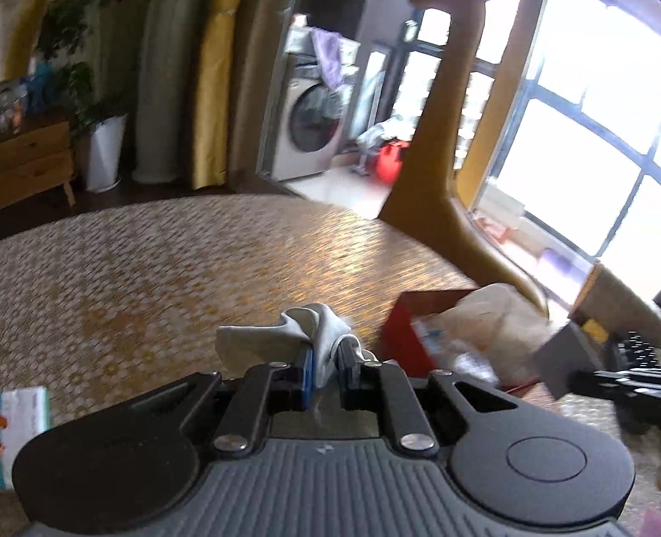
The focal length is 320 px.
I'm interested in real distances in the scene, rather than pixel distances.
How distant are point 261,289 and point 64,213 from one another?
1377 millimetres

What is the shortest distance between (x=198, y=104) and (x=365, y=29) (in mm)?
1268

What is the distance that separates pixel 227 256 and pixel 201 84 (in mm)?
1162

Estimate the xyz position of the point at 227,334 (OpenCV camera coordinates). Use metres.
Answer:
(-0.048, 0.031, 0.142)

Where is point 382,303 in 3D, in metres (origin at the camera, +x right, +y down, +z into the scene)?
(0.076, 0.051, 0.460)

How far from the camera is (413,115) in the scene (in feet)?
7.852

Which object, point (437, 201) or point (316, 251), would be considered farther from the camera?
point (437, 201)

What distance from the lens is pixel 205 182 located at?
1.508 m

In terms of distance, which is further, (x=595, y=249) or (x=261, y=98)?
(x=595, y=249)

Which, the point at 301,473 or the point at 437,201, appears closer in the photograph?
the point at 301,473

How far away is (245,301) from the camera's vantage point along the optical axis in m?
0.400

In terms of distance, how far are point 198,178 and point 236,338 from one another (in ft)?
5.030

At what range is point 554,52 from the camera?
143.2cm

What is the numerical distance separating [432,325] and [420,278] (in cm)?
15.0

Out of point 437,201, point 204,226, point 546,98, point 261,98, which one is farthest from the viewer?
point 546,98

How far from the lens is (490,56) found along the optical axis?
67.64 inches

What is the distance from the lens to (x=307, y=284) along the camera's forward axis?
1.490 feet

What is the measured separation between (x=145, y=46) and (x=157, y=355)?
152.8 cm

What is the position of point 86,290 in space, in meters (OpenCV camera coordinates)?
(-0.326, 0.029, 0.334)

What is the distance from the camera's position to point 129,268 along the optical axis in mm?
388

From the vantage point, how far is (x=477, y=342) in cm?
35.2

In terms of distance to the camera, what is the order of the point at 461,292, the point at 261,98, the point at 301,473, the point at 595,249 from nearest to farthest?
1. the point at 301,473
2. the point at 461,292
3. the point at 261,98
4. the point at 595,249

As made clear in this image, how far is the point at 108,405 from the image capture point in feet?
0.779
